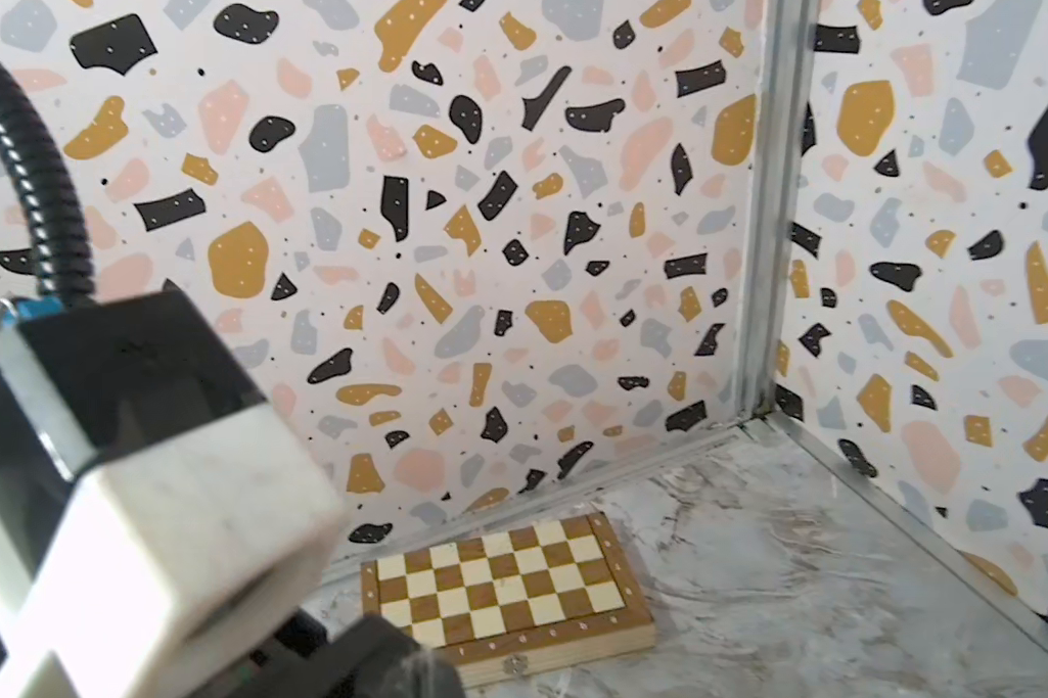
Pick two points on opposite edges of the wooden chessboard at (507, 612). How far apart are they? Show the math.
Real size: about 12.0 cm
Edges: (490, 534), (521, 675)
Size in the image = sqrt((521 - 490)^2 + (675 - 534)^2) = 144 px
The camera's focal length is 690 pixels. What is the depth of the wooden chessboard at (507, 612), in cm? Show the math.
Distance = focal length * real size / size in the image = 690 * 12.0 / 144 = 57.5 cm
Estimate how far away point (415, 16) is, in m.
0.572
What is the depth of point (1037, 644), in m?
0.530
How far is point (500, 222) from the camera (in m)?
0.665
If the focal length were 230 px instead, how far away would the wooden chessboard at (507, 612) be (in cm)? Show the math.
Distance = focal length * real size / size in the image = 230 * 12.0 / 144 = 19.2 cm
